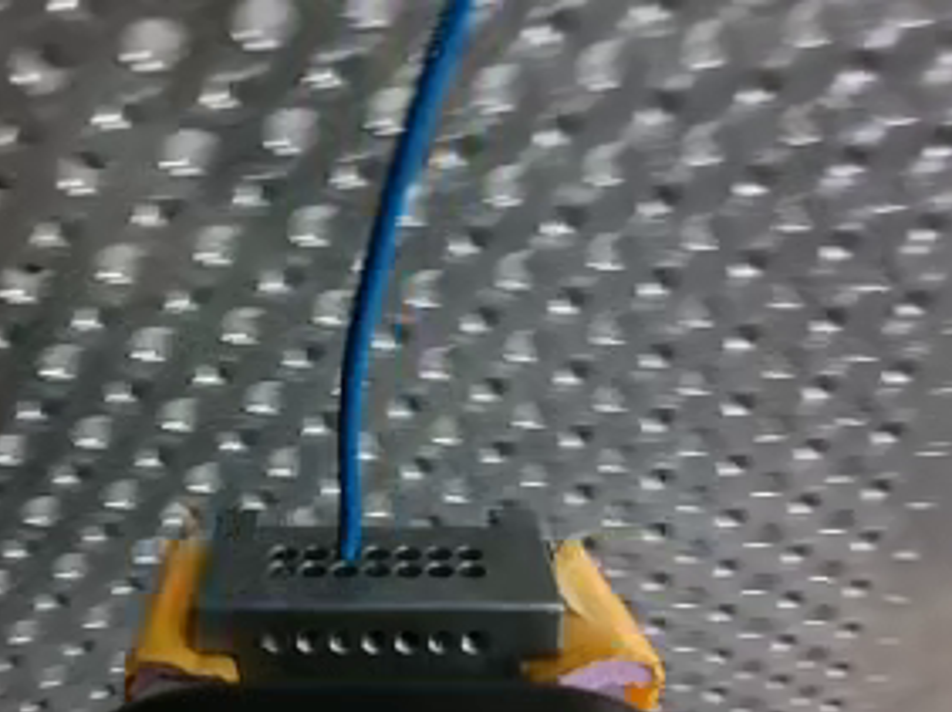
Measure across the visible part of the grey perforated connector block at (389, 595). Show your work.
True size ≈ 4.0 cm
Edges: (197, 595), (558, 595)
Size in pixels = 558 − 197 = 361 px
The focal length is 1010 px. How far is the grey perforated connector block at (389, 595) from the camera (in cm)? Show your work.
Distance = focal length × true size ÷ size in pixels = 1010 × 4.0 ÷ 361 = 11.2 cm
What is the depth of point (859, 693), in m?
0.333
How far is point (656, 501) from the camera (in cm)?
26.5
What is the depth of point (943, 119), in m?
0.205
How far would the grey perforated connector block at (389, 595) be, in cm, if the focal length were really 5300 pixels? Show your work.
Distance = focal length × true size ÷ size in pixels = 5300 × 4.0 ÷ 361 = 58.7 cm
